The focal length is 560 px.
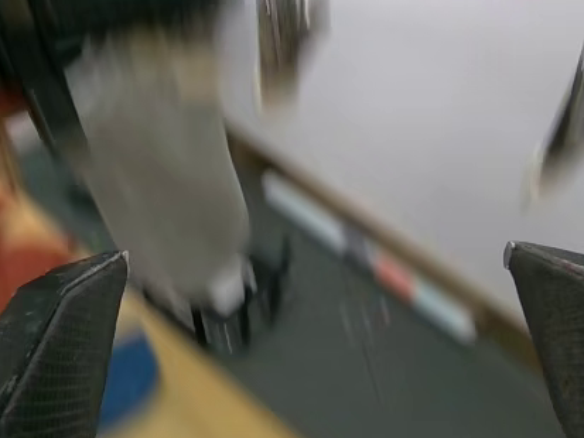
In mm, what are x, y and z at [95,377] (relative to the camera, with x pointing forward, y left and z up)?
(87, 31, -25)

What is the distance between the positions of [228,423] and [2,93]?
0.744ft

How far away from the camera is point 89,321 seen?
0.083 metres

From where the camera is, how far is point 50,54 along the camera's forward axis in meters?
0.175

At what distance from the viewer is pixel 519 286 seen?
105 mm

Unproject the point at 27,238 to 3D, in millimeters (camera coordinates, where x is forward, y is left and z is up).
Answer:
(391, 191, -14)

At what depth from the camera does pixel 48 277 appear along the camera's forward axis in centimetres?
8.4

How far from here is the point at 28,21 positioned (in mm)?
166

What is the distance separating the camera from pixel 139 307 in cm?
37.6

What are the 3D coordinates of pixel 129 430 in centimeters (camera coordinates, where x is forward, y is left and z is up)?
(31.5, 9.3, -12.1)

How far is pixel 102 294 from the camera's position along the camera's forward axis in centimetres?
9.0

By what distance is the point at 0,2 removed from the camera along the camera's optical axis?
0.161 metres

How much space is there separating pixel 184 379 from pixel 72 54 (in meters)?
0.225

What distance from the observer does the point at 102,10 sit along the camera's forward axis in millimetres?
176
